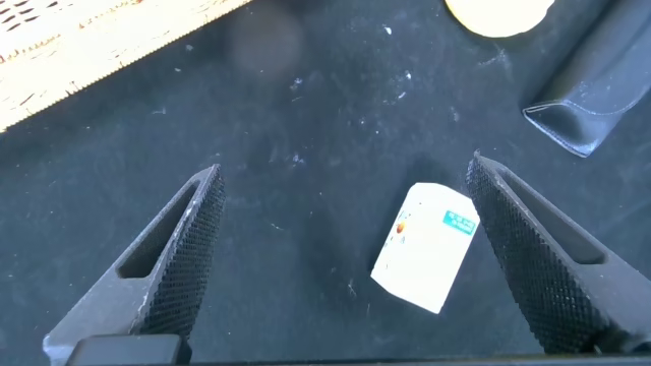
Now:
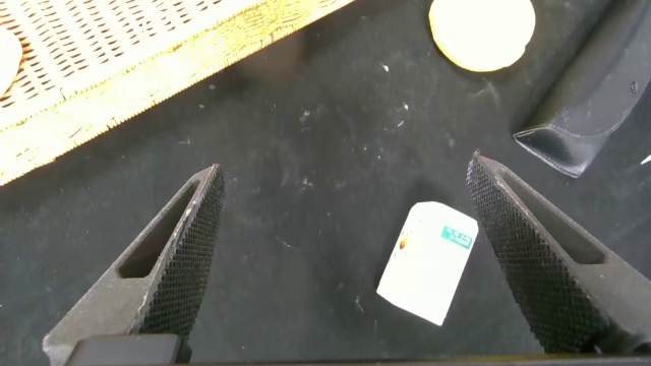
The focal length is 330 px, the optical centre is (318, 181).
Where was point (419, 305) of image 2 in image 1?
[416, 294]
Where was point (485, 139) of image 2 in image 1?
[492, 114]
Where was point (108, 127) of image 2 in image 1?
[67, 93]
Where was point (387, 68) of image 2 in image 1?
[389, 30]
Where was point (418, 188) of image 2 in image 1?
[419, 167]
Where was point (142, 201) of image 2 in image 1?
[113, 179]
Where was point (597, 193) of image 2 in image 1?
[604, 174]
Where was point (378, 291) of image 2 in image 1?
[372, 275]
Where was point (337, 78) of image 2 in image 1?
[333, 41]
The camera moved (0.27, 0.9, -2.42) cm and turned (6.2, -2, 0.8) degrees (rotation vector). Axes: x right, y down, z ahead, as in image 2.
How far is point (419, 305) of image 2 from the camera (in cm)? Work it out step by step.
Match in image 1: (416, 294)
Lens distortion: small
Corrected for the turn = (416, 294) rotated by (-6.2, 2, -0.8) degrees = (435, 336)
Disparity in y = 336 − 305 = 31 px
Pixels from centre = 336 − 181 = 155 px
Depth = (focal length × move down − pixels from centre × move ahead) / disparity = (330 × 0.9 − 155 × (-2.42)) / 31 = (297 − (-375.1)) / 31 = 672.1 / 31 = 21.7 cm
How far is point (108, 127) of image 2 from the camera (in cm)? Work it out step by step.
Match in image 1: (67, 93)
Lens distortion: small
Corrected for the turn = (67, 93) rotated by (-6.2, 2, -0.8) degrees = (89, 135)
Disparity in x = 89 − 108 = -19 px
Pixels from centre = 89 − 318 = -229 px
Depth = (focal length × move right − pixels from centre × move ahead) / disparity = (330 × 0.27 − (-229) × (-2.42)) / (-19) = (89.1 − 554.18) / (-19) = -465.08 / (-19) = 24.5 cm
